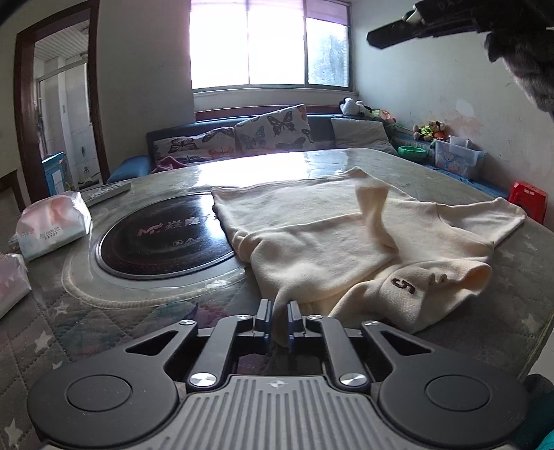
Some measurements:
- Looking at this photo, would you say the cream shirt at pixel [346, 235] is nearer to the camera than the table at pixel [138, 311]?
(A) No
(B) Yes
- (A) No
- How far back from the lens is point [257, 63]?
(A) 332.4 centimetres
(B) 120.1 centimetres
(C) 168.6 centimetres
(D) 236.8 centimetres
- (D) 236.8 centimetres
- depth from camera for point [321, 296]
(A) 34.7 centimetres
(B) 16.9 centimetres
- (B) 16.9 centimetres
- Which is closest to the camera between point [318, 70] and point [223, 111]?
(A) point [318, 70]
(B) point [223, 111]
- (B) point [223, 111]
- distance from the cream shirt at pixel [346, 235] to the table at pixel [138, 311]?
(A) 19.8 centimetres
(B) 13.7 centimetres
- (A) 19.8 centimetres
